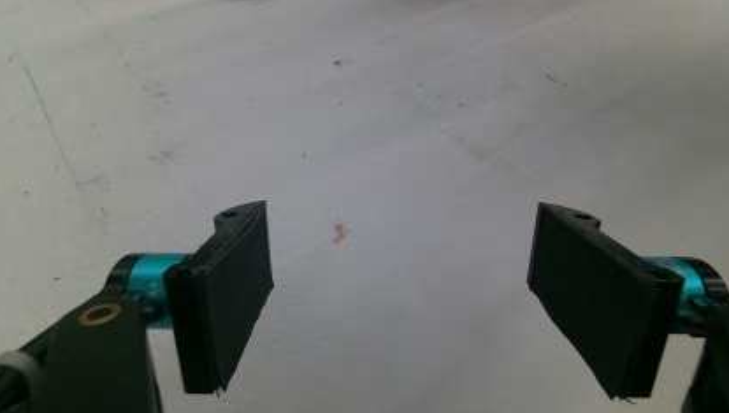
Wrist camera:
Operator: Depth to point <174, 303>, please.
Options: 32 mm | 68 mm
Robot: 68 mm
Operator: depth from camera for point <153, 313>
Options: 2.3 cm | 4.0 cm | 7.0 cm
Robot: 7.0 cm
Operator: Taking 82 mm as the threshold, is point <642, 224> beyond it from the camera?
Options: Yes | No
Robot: Yes
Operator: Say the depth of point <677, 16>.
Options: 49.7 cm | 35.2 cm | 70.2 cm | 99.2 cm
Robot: 35.2 cm
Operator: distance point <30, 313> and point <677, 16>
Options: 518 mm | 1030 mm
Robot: 518 mm
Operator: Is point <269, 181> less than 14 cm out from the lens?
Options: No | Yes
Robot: No
